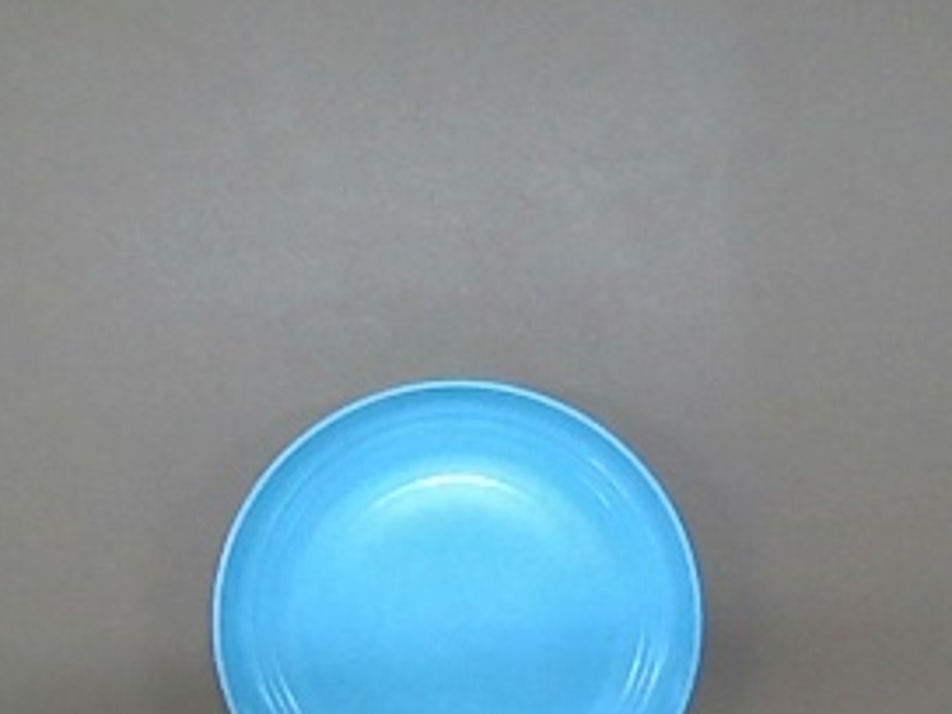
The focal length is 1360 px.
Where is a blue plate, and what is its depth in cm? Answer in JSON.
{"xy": [460, 600], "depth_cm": 56.6}
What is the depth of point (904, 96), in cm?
55.1
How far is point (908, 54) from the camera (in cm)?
54.9
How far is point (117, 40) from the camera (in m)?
0.55
